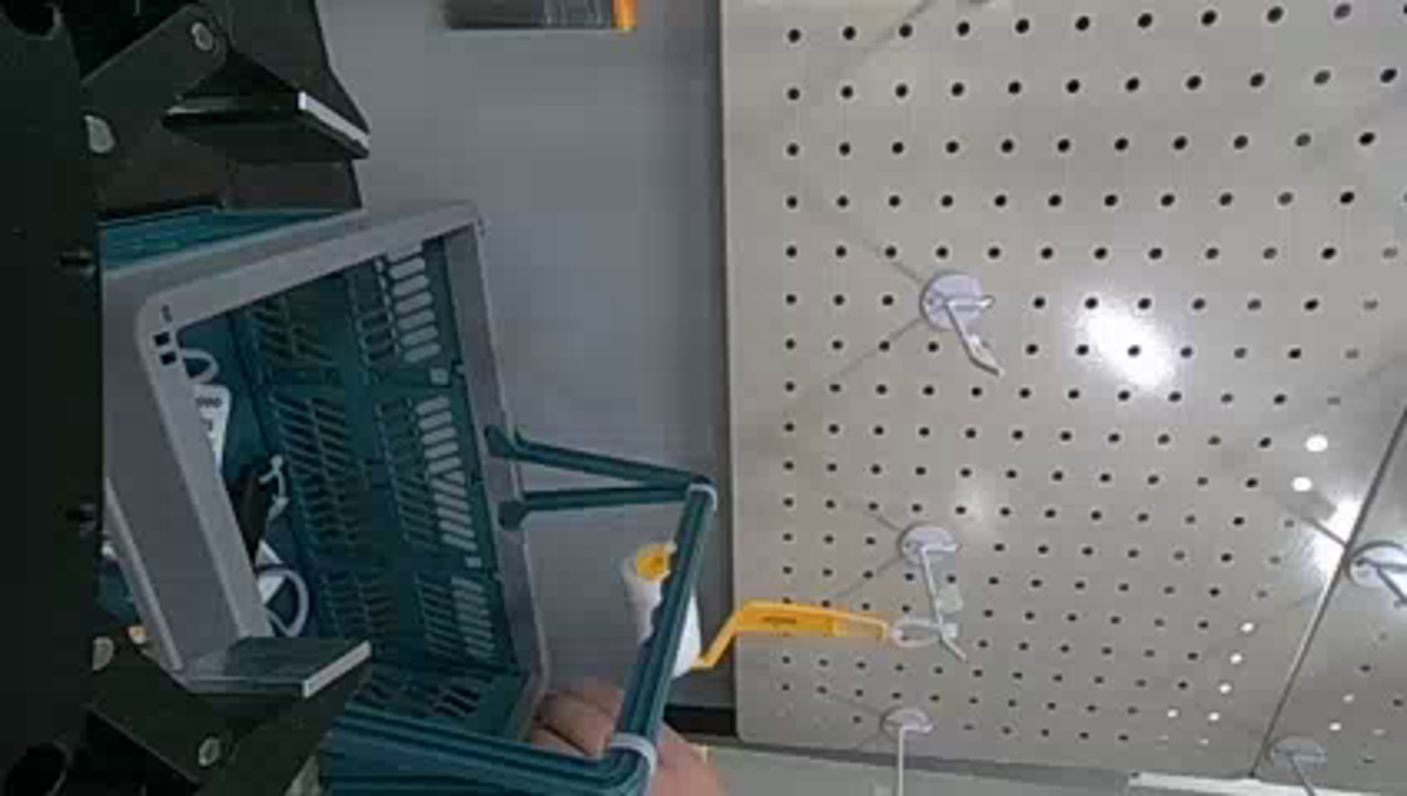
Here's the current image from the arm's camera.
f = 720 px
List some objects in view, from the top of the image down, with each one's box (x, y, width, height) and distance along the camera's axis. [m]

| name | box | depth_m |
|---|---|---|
| white pegboard | [723, 0, 684, 776] | 0.413 |
| white pegboard hook | [919, 272, 83, 103] | 0.424 |
| white pegboard hook | [893, 524, 73, 139] | 0.496 |
| white pegboard hook | [883, 706, 49, 90] | 0.568 |
| white pegboard hook | [1268, 736, 59, 60] | 0.533 |

